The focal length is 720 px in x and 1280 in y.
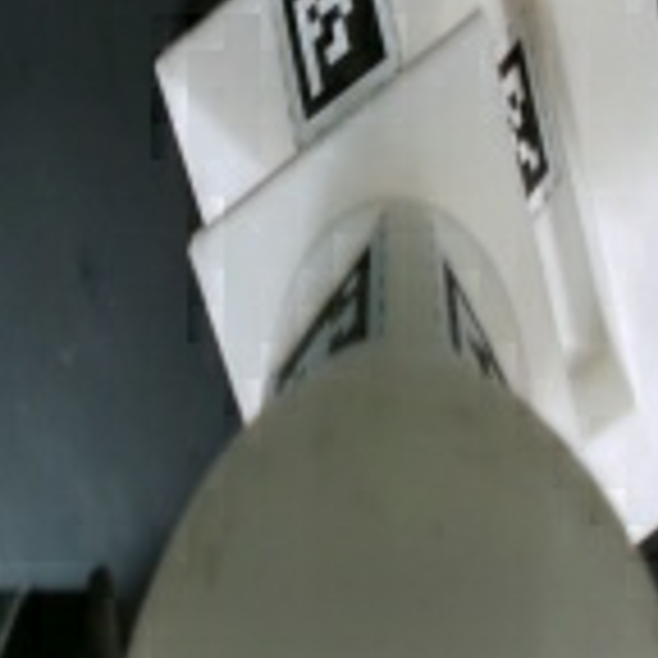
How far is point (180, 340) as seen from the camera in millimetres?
199

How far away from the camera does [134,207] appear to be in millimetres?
191

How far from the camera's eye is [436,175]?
0.124 metres

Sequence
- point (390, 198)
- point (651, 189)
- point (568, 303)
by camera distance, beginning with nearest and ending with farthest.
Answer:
point (390, 198)
point (651, 189)
point (568, 303)

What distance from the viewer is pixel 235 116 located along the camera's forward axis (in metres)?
0.170

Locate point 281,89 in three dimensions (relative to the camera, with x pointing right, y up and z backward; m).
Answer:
(-0.011, 0.032, -0.167)

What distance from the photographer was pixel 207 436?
20.5cm

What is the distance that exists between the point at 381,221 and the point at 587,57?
6.3cm

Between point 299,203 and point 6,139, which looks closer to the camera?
point 299,203

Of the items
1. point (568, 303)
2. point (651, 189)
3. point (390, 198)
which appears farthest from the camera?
point (568, 303)

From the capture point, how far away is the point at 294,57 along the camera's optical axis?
0.547 feet

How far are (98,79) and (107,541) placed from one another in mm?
76

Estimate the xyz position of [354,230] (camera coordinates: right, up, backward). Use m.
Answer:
(0.004, 0.009, -0.121)

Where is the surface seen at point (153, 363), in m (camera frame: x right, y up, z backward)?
(-0.049, -0.005, -0.200)

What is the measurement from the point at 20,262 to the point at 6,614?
11.3 cm

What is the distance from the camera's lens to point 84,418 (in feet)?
0.669

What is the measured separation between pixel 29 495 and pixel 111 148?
0.064 meters

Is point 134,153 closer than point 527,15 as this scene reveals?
No

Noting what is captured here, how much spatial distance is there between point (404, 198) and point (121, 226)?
97 millimetres

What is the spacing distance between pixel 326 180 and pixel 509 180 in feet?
0.104

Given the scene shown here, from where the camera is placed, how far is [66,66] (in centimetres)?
18.3

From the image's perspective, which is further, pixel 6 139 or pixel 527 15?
pixel 6 139

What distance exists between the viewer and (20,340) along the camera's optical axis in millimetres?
199
